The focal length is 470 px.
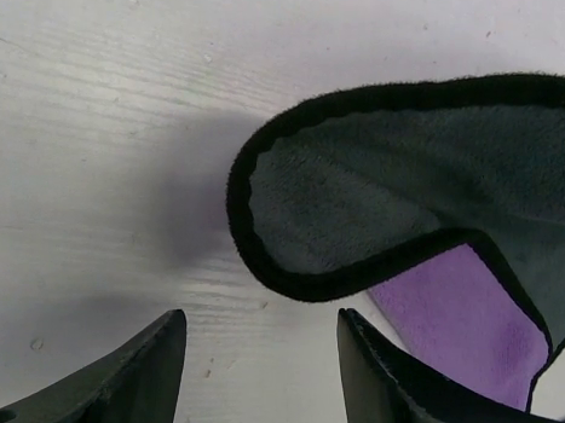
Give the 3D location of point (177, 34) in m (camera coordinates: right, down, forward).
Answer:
(-0.036, -0.061, 0.166)

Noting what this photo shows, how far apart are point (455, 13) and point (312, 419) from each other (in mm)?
207

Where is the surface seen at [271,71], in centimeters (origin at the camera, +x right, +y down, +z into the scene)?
(-0.4, -5.4, 18.6)

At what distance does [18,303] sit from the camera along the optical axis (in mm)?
152

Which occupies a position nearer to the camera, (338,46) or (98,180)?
(98,180)

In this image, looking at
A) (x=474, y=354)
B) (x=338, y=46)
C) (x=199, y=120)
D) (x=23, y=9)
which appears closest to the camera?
(x=23, y=9)

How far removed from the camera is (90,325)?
0.537ft

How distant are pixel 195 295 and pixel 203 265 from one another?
12 mm

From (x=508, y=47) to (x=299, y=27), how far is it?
130mm

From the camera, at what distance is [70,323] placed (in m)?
0.16

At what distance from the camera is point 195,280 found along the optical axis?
0.594 ft

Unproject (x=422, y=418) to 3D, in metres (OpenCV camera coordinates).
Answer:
(0.020, 0.029, 0.065)

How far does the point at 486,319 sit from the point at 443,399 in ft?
0.68

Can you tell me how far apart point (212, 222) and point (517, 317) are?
199mm

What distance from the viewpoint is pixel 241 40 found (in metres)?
0.18

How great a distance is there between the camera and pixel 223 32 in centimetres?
17.4

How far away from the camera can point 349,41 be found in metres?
0.20

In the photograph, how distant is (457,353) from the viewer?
10.01 inches

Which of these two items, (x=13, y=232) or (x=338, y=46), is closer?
(x=13, y=232)

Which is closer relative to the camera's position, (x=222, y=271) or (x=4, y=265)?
(x=4, y=265)

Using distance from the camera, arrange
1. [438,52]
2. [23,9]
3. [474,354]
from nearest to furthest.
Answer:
1. [23,9]
2. [438,52]
3. [474,354]

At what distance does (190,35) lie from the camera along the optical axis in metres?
0.17

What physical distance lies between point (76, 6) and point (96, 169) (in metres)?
0.05
